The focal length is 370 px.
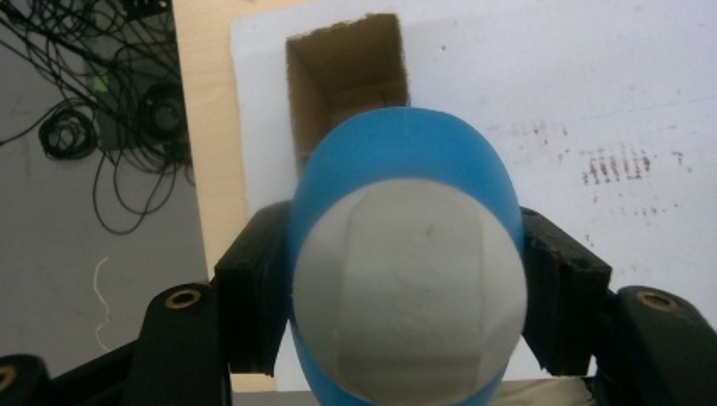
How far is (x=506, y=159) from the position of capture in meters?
0.432

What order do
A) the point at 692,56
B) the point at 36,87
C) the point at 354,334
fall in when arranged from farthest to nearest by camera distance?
the point at 36,87 > the point at 692,56 > the point at 354,334

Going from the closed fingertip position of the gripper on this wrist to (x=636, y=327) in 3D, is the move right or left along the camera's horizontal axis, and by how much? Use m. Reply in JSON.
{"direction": "right", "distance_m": 0.036}

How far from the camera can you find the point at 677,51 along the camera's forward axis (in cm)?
39.7

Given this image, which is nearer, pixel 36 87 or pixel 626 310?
pixel 626 310

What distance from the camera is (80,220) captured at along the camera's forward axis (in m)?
1.390

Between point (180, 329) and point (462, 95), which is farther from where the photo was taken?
point (462, 95)

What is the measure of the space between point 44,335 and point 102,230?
0.498 m

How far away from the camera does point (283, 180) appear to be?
48.4cm

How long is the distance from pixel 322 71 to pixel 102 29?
4.040 feet

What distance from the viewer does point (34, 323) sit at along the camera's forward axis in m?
1.437

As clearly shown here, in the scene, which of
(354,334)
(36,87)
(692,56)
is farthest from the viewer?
(36,87)

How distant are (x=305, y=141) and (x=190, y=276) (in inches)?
46.71

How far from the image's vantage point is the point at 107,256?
1.381 meters

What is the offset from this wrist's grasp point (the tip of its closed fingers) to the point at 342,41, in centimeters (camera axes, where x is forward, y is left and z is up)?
(20.8, 2.3, 14.8)

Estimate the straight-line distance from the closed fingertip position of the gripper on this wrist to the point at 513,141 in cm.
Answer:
37.0

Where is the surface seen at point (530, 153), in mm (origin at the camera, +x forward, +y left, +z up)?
(427, -203, 58)

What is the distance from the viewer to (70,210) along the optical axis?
139.4cm

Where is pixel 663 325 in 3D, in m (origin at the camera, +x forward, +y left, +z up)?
(0.061, -0.051, -0.021)

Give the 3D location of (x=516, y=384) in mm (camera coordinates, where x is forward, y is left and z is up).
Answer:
(548, -241, -275)

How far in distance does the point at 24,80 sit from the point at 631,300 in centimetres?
193.1

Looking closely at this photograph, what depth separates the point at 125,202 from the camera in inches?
53.26

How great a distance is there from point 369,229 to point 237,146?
476 mm

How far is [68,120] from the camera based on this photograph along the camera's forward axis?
1.334 m

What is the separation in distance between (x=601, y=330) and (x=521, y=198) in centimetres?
38.8

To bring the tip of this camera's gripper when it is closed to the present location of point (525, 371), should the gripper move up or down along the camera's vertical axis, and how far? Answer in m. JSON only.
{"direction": "down", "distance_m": 0.193}
